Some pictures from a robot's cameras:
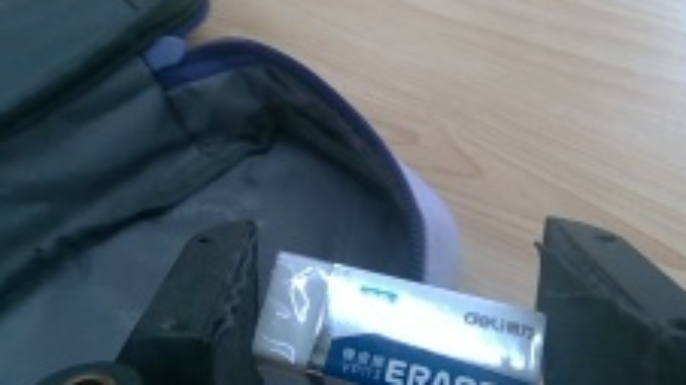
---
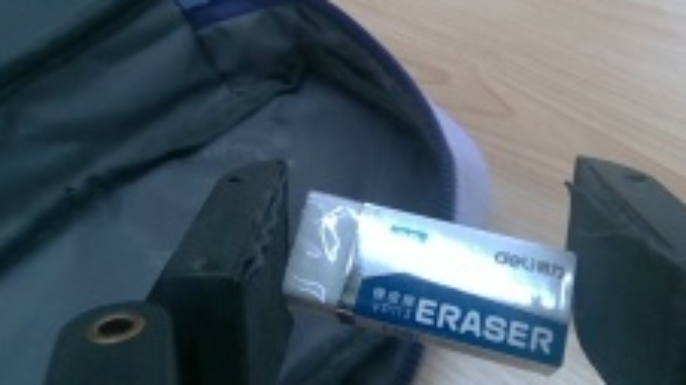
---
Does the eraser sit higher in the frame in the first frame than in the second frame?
No
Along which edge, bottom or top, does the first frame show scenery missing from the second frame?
Top
